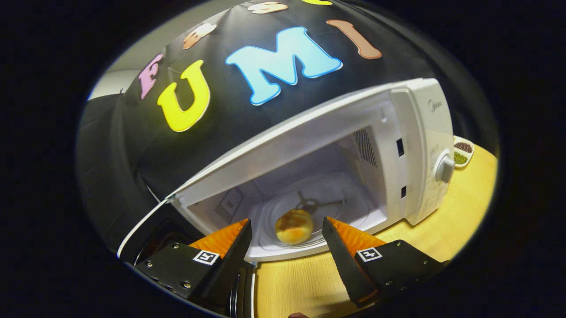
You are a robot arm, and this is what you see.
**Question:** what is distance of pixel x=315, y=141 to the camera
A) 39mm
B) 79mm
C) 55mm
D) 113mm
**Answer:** D) 113mm

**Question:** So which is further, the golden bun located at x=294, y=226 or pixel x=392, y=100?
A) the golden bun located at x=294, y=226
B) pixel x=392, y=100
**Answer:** A) the golden bun located at x=294, y=226

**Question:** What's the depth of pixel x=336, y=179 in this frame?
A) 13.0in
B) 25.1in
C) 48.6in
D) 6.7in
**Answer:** A) 13.0in

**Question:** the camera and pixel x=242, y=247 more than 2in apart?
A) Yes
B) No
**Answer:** A) Yes

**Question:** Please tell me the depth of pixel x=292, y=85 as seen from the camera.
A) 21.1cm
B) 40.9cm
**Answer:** B) 40.9cm

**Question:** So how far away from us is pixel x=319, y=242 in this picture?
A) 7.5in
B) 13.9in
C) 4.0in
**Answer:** A) 7.5in

